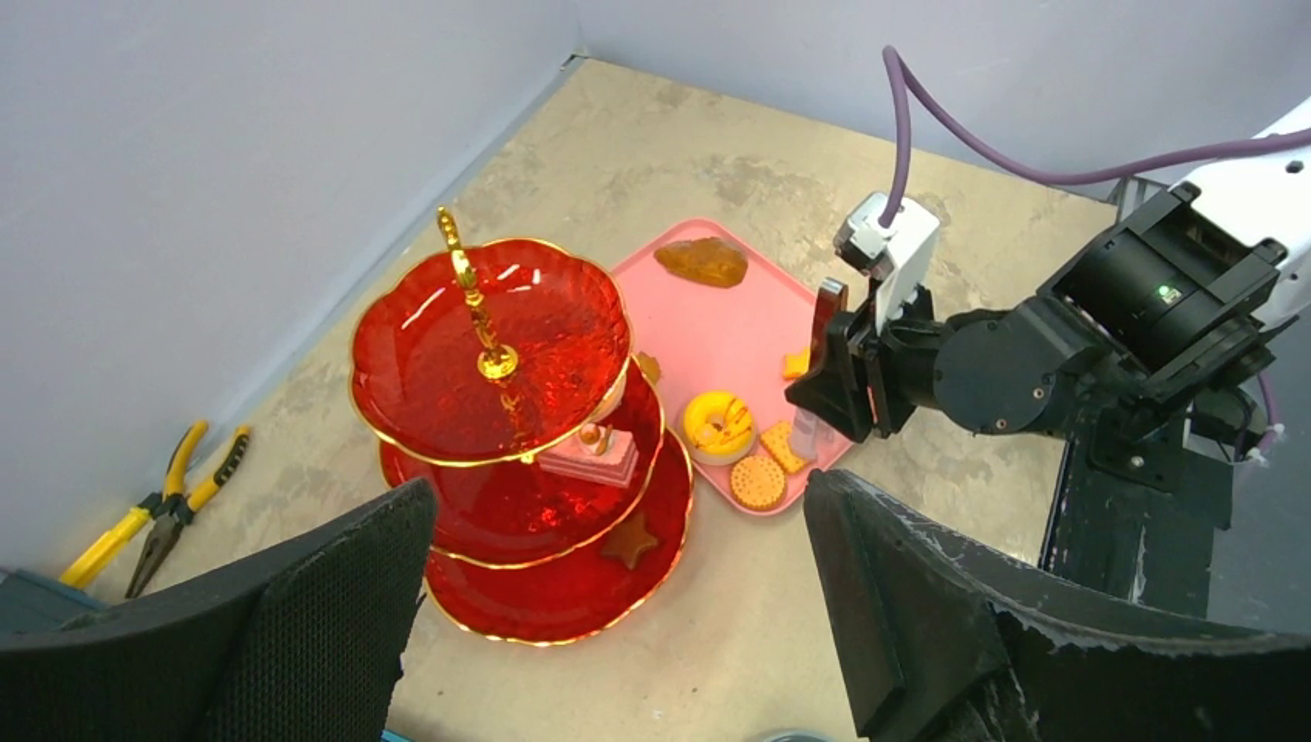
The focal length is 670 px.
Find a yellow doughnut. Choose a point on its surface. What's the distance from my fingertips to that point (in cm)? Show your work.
Where the fingertips would meet: pixel (630, 489), depth ≈ 14.8 cm
Yellow doughnut: pixel (716, 418), depth ≈ 59.2 cm
Ahead = object depth - fingertip depth = 59.2 - 14.8 = 44.4 cm
Right of the fingertips ≈ 5.3 cm
Down from the fingertips ≈ 1.1 cm
Total distance = √(ahead² + right² + down²) = √(44.4² + 5.3² + 1.1²) = 44.7 cm
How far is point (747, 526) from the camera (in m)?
0.561
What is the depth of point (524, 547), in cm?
40.7
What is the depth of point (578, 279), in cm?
39.3
